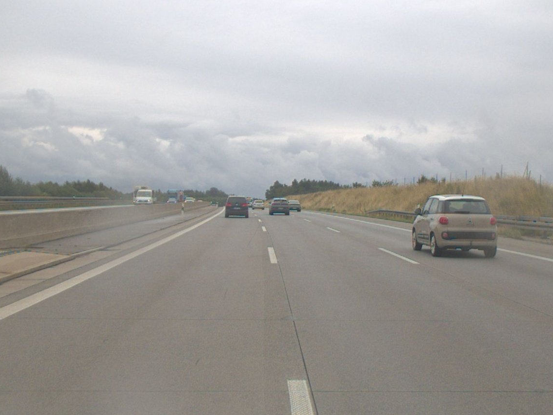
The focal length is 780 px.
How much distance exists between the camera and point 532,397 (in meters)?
6.13

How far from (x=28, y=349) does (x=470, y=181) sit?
64.3m

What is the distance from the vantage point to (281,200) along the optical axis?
74.5m

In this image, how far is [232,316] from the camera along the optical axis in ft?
33.7

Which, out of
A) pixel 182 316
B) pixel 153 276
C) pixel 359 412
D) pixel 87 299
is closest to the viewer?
pixel 359 412

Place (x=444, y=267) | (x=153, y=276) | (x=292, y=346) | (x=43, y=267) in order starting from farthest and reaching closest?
(x=444, y=267), (x=43, y=267), (x=153, y=276), (x=292, y=346)

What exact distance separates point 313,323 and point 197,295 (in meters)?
3.33

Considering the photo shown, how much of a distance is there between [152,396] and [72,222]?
2351 cm

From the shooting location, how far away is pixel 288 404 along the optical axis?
582 centimetres

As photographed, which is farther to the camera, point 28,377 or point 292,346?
point 292,346

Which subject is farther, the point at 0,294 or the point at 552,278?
the point at 552,278

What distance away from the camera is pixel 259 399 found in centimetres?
610

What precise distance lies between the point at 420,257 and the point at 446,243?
1.01 m

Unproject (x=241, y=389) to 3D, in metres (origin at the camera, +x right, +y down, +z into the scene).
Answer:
(-0.29, 1.40, 6.37)

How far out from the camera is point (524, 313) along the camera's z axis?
424 inches

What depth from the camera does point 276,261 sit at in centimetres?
1945

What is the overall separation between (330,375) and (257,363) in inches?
30.7

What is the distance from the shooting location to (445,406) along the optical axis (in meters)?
5.90

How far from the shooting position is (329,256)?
2083 centimetres

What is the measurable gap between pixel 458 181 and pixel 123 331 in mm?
64084

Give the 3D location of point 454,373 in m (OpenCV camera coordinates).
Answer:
(1.60, 1.42, 7.01)

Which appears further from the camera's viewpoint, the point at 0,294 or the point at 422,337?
the point at 0,294

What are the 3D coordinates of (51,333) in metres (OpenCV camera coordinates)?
(-2.57, 1.37, 9.05)
